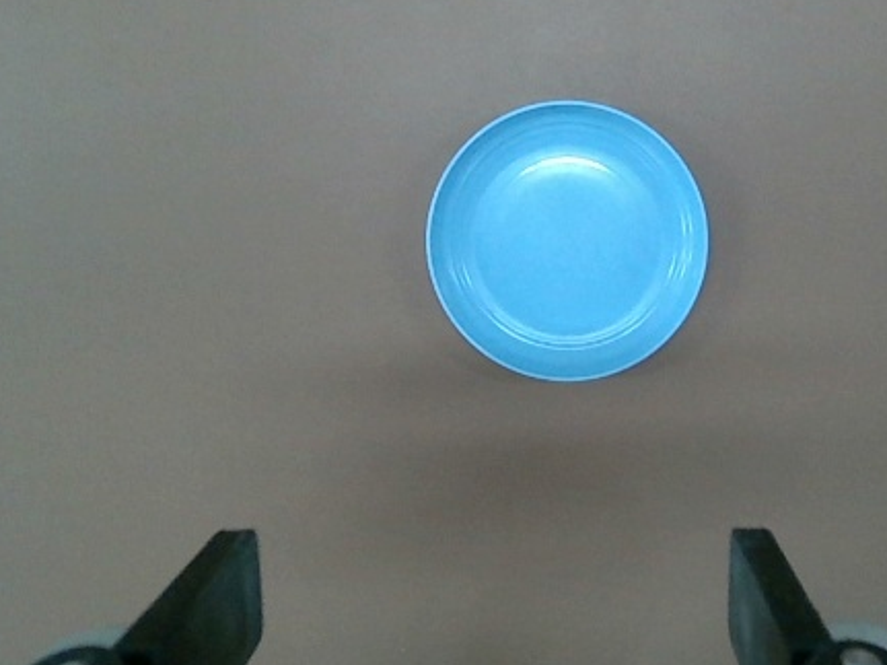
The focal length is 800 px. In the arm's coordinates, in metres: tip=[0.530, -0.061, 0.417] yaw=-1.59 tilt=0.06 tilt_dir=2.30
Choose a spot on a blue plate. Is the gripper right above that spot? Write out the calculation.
Blue plate: pixel (566, 221)
Where the gripper would land: (557, 258)
Error right in the image ≈ 0.007 m
Error up in the image ≈ 0.027 m
Image right, in the arm's axes = (cos(yaw), sin(yaw)) = (cos(-1.59), sin(-1.59)) = (-0.019, -1.000)
Image up, in the arm's axes = (-sin(yaw), cos(yaw)) = (1.000, -0.019)
Move = error right × image right + error up × image up = 0.007 × (-0.019, -1.000) + 0.027 × (1.000, -0.019) = (0.027, -0.008) m
Target = tip + move = (0.530, -0.061) + (0.027, -0.008) = (0.557, -0.069) m
Distance to move = √(0.027² + (-0.008)²) = 0.028 m
Lined up (within 0.02 m)? 0.028 ≥ 0.02, so no
